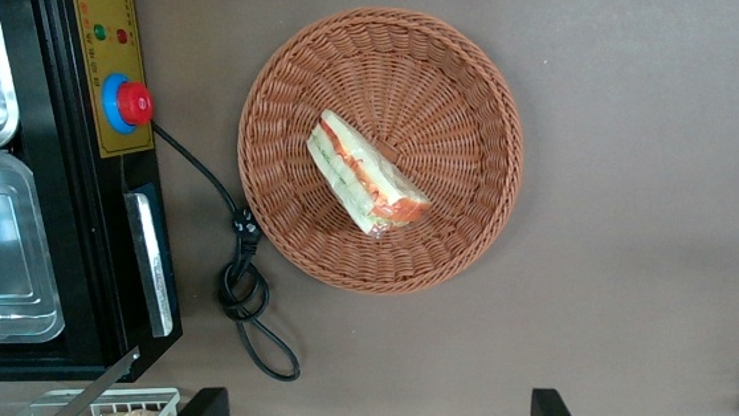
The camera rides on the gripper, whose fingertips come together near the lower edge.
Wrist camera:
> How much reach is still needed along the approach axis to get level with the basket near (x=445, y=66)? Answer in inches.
15.7
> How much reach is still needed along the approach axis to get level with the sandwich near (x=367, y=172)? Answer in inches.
13.1
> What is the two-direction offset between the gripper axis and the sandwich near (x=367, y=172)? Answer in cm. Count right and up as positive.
-3.7, 5.4
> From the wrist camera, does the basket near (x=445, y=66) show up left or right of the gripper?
right
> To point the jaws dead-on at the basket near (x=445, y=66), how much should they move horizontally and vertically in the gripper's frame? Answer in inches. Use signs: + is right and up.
1.5, 6.3
